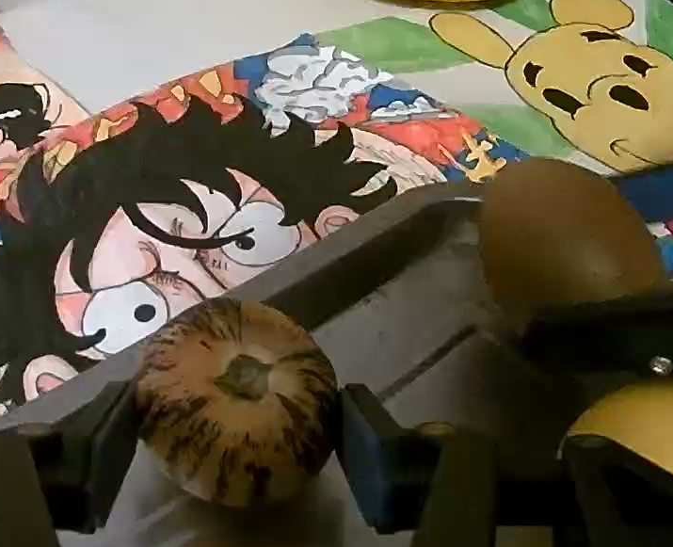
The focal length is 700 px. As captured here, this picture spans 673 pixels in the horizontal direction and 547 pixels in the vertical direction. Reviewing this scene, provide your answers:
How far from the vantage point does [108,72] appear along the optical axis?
322 millimetres

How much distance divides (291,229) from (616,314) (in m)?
0.129

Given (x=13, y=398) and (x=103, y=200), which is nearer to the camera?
(x=13, y=398)

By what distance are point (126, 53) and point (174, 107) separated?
0.069 metres

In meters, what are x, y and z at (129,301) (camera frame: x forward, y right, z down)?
(0.221, -0.067, 0.010)

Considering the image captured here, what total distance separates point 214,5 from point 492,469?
351 mm

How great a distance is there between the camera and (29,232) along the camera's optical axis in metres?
0.238

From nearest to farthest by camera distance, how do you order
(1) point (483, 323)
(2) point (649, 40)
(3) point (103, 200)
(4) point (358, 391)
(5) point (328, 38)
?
(4) point (358, 391) < (1) point (483, 323) < (3) point (103, 200) < (5) point (328, 38) < (2) point (649, 40)

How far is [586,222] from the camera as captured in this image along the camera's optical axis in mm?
178

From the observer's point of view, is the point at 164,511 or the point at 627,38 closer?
the point at 164,511

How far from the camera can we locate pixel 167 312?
8.68 inches

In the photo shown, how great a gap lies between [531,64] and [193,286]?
23.8 centimetres

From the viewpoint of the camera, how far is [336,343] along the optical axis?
0.218m

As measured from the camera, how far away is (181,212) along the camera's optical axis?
0.819 ft

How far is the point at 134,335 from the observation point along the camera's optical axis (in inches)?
8.36

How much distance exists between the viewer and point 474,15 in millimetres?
397

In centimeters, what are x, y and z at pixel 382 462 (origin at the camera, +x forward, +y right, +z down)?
(11.8, 0.8, 3.3)

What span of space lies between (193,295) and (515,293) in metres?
0.104

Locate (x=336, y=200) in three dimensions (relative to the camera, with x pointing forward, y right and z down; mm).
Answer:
(268, 0, -28)

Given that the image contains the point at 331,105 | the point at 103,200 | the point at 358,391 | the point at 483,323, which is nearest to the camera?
the point at 358,391

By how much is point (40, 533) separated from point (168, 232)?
0.178 metres

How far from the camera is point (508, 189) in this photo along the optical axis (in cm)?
19.0

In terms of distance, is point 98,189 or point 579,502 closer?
point 579,502
